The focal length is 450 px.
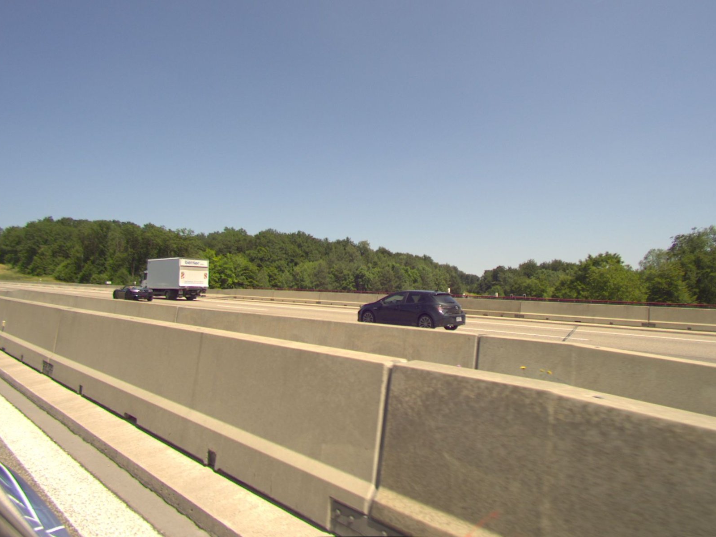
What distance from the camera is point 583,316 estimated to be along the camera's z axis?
70.5 feet

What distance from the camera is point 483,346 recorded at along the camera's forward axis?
1230 cm

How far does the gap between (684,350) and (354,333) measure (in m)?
9.90

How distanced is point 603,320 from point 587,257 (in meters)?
46.8

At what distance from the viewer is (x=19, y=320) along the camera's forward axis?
7.95 metres

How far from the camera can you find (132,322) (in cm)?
937

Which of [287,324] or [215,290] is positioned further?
[215,290]

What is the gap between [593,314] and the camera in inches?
833

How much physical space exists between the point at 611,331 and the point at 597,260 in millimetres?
45875

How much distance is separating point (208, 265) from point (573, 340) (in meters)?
29.0

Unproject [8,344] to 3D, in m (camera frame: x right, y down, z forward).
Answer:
(-6.06, 1.27, 7.98)

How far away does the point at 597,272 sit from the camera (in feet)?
196

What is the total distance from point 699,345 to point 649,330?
5464mm

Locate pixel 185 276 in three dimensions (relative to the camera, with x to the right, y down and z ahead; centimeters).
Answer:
(-1367, 60, 3598)

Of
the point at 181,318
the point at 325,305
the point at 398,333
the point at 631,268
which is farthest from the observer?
the point at 631,268

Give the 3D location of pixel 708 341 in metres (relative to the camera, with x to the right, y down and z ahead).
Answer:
(12.85, 2.59, 15.91)

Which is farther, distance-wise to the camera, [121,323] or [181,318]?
[121,323]

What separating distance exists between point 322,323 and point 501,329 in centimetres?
789

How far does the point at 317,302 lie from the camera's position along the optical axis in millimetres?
34880

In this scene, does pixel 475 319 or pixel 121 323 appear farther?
pixel 475 319

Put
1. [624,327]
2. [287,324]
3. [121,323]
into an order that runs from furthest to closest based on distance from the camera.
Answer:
[624,327], [287,324], [121,323]

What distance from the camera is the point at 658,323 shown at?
63.3 feet

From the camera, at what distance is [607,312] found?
68.2 feet
